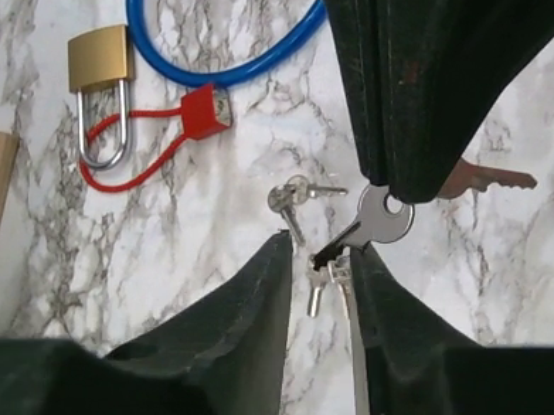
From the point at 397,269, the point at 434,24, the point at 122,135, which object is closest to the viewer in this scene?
the point at 434,24

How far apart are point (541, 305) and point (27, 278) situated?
39.5 centimetres

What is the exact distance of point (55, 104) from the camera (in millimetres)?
487

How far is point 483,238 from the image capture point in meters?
0.331

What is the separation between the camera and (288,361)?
1.240ft

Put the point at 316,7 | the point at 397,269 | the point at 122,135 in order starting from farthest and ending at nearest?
the point at 122,135
the point at 316,7
the point at 397,269

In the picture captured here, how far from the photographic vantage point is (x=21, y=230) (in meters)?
0.488

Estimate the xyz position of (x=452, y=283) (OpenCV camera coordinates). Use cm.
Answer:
(10.9, 4.8, 33.7)

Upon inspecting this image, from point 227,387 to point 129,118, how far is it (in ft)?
1.341

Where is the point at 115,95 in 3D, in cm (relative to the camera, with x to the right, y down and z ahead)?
(-12.9, -9.1, 46.2)

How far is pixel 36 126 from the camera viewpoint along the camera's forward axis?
1.620 feet

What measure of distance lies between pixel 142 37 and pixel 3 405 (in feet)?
1.466

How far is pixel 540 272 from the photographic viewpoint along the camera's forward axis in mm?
316

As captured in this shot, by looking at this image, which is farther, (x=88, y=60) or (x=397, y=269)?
(x=88, y=60)

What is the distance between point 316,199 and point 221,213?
0.074m

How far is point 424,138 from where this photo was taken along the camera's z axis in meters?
0.094

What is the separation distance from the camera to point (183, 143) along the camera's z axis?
0.430 m

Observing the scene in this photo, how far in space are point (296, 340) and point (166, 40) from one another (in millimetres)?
253

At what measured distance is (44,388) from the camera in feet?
0.114

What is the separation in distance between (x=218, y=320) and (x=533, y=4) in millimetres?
77

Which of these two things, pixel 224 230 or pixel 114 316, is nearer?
pixel 224 230

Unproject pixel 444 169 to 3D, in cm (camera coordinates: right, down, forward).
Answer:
(3.3, -0.8, 10.6)
